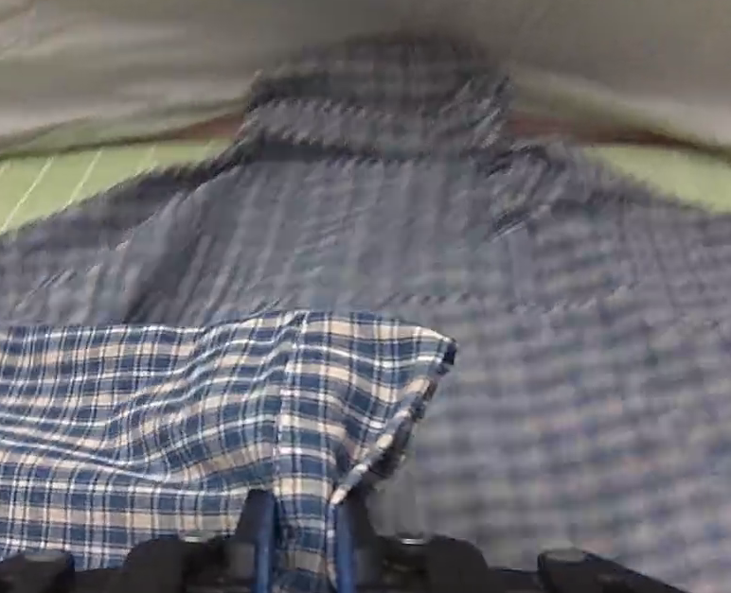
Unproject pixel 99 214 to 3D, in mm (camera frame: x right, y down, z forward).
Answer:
(-132, -42, 335)

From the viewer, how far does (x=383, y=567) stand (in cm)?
9.6

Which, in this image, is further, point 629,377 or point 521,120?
point 521,120

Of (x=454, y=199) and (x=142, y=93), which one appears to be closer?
(x=454, y=199)

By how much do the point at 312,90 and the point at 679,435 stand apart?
281 millimetres

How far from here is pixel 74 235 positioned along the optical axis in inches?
12.71

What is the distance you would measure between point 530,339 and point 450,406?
0.166ft

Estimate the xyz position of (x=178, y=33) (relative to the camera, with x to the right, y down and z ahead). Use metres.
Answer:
(-0.111, -0.161, 0.399)

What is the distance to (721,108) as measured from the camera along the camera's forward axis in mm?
393

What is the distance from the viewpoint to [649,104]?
402 millimetres

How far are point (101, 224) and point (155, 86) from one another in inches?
5.28

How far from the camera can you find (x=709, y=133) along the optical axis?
1.313ft

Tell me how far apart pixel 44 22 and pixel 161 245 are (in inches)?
8.30

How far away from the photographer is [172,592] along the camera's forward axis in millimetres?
77

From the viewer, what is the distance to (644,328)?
269 millimetres

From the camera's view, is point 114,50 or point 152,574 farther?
point 114,50

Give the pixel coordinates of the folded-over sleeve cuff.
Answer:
(350,393)

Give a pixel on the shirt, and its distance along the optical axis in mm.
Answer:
(625,357), 260 mm

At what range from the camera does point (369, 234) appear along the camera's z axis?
335mm
